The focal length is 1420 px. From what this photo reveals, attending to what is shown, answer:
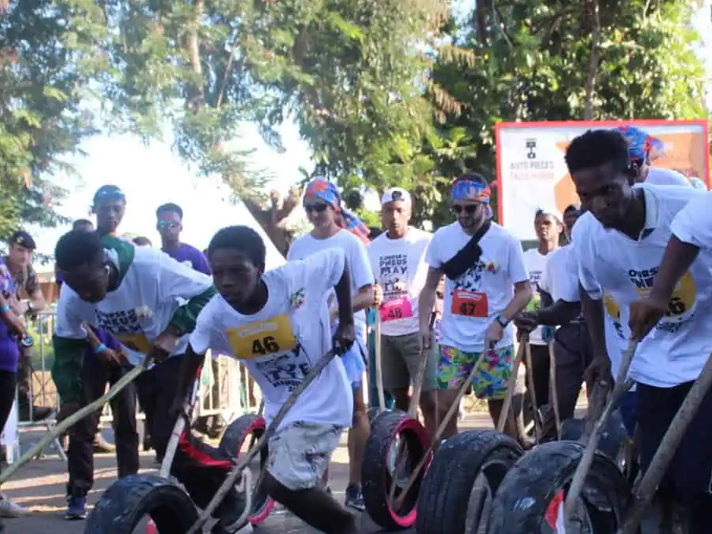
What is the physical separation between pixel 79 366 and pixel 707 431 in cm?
474

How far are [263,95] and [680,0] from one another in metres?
7.20

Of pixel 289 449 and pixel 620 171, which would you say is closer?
pixel 620 171

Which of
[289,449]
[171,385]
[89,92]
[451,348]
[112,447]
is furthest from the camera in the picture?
[89,92]

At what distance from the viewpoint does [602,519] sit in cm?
459

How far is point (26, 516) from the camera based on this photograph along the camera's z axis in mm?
8854

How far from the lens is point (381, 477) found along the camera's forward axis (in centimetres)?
754

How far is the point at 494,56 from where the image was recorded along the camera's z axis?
65.9 feet

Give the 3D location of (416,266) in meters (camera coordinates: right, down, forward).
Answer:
(0.45, 0.00, 10.55)

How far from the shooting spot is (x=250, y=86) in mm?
17380

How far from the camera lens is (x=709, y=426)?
17.3 ft

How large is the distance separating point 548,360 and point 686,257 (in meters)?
6.97

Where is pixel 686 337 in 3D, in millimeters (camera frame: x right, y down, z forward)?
(1287, 276, 5511)

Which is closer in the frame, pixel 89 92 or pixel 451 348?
pixel 451 348

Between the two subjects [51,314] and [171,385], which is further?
[51,314]

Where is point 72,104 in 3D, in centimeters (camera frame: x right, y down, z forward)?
(-318, -183, 1614)

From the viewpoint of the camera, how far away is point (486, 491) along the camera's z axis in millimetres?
5923

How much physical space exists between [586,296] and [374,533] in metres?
2.45

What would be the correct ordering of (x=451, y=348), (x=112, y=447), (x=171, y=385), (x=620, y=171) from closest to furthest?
1. (x=620, y=171)
2. (x=171, y=385)
3. (x=451, y=348)
4. (x=112, y=447)

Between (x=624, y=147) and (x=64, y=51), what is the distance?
11.6m

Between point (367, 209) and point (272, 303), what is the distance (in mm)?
12611

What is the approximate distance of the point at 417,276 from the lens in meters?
10.5

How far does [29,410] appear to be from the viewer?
48.3 feet
